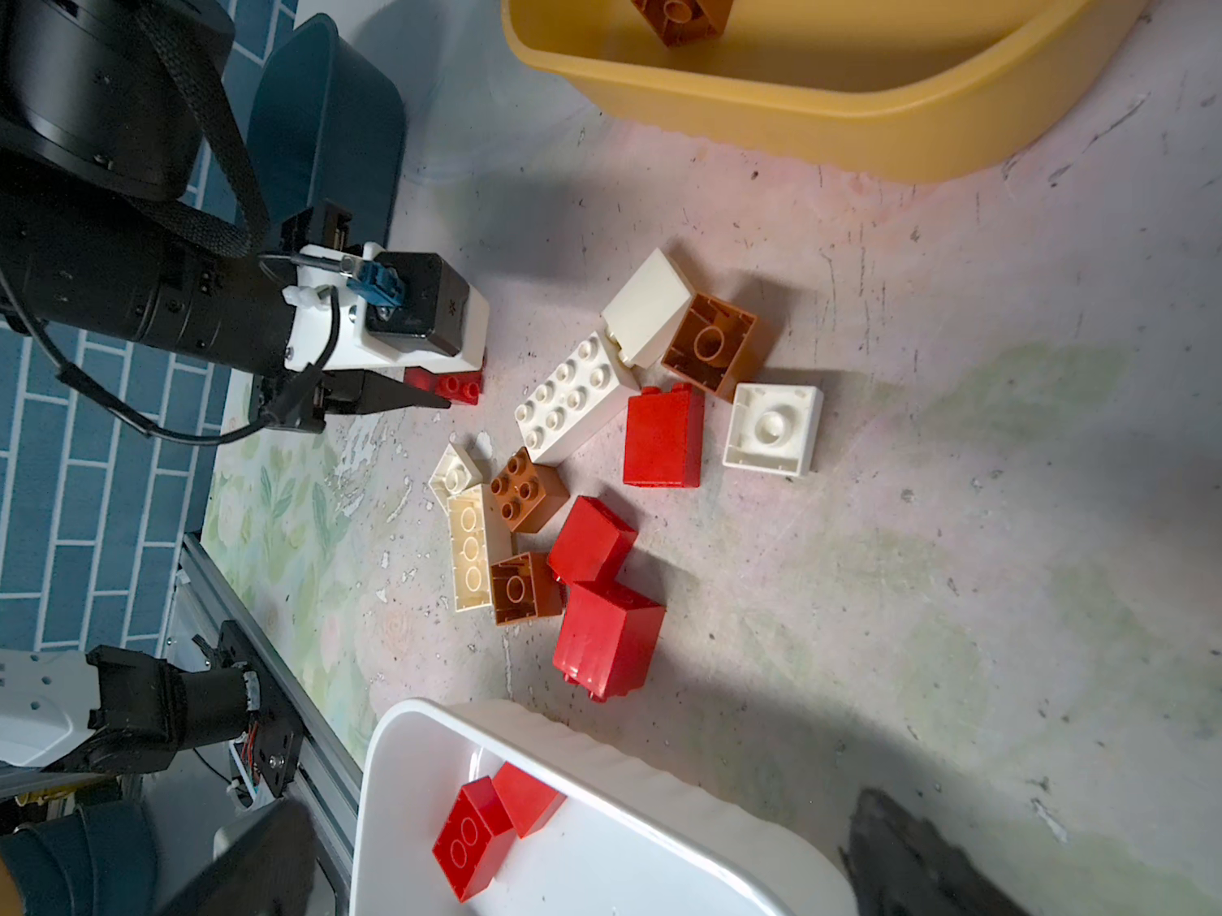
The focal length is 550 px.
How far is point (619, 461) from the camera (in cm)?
27.7
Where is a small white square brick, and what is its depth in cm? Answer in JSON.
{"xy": [642, 316], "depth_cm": 25.7}
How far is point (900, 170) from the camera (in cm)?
18.5
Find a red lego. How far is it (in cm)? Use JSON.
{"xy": [664, 431], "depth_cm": 24.3}
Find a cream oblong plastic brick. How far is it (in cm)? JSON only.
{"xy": [561, 414], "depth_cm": 28.1}
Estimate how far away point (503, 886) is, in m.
0.304
